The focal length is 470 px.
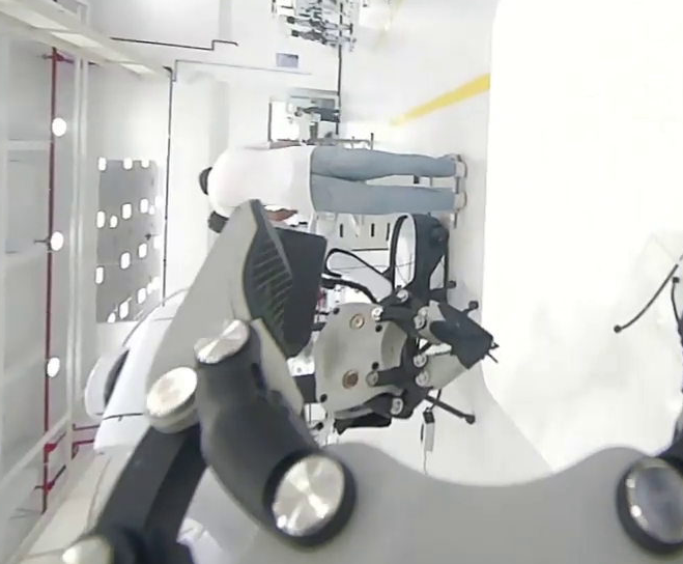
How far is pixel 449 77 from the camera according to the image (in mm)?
2993

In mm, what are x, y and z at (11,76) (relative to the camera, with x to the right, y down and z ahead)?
(-3509, -2386, 6113)

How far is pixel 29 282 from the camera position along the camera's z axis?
6683 millimetres

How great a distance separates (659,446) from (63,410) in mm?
7688

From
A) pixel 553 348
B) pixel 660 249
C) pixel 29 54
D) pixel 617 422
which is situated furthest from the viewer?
pixel 29 54

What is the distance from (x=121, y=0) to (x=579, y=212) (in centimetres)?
785.5

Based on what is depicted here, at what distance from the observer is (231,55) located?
6.79 metres

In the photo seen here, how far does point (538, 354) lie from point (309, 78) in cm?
710.1

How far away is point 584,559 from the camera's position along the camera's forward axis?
5.6cm

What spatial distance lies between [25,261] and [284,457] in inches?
286.18

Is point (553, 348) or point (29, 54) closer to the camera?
point (553, 348)

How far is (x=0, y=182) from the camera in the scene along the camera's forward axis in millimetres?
6092

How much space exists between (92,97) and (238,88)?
66.94 inches

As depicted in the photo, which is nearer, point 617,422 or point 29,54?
point 617,422

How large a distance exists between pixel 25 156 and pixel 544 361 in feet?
23.52

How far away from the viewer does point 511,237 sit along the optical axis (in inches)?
23.13

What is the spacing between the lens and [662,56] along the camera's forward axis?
0.28 metres

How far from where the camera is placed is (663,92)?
0.918 feet

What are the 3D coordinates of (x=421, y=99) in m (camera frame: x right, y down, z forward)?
(0.643, -1.543, 3.743)

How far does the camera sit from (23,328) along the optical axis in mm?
6672

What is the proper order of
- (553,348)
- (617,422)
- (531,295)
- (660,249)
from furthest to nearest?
1. (531,295)
2. (553,348)
3. (617,422)
4. (660,249)

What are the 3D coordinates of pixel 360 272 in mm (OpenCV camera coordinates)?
(157, -85, 3536)

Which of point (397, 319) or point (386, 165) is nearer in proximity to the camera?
point (397, 319)
